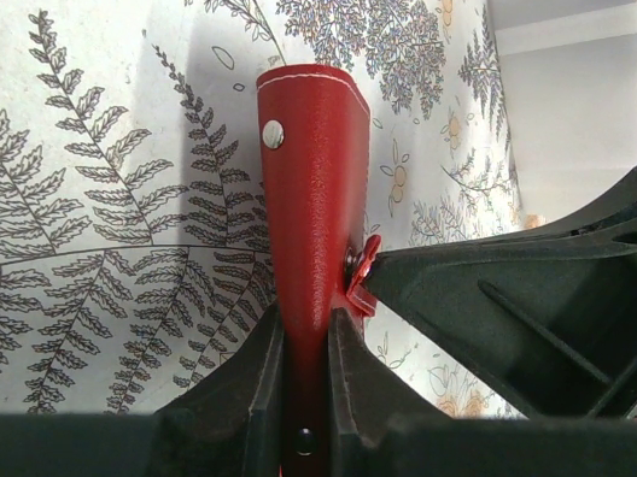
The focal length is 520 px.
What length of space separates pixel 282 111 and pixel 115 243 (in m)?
0.051

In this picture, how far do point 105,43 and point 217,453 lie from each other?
10.7 cm

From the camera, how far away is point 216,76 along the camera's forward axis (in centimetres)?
14.5

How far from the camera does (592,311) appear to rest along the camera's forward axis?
16.2 centimetres

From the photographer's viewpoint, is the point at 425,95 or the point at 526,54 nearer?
the point at 425,95

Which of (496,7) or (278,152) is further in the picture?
(496,7)

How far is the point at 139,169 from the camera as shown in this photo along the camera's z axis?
0.420 ft

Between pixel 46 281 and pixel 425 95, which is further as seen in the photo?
pixel 425 95

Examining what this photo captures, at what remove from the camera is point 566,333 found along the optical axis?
162 millimetres

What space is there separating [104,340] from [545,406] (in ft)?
0.429

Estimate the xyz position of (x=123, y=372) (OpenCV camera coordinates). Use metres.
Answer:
(-0.048, 0.033, 0.127)

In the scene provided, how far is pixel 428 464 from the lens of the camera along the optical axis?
0.035 m

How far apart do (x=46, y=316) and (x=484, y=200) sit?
251mm

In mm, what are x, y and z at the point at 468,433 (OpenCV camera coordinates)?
(10, 12, 33)

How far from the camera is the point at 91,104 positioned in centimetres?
11.7

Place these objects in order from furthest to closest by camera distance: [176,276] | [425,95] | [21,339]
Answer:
[425,95] > [176,276] > [21,339]

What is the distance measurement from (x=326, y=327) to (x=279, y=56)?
9.0 cm

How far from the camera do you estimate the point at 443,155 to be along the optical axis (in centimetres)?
25.9

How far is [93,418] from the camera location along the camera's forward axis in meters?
0.032

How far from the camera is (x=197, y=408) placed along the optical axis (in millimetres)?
77

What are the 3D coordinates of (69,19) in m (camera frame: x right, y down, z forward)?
(-0.054, -0.047, 0.113)

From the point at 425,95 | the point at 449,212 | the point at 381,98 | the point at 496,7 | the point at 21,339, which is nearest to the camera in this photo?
the point at 21,339

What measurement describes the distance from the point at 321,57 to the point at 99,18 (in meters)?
0.082
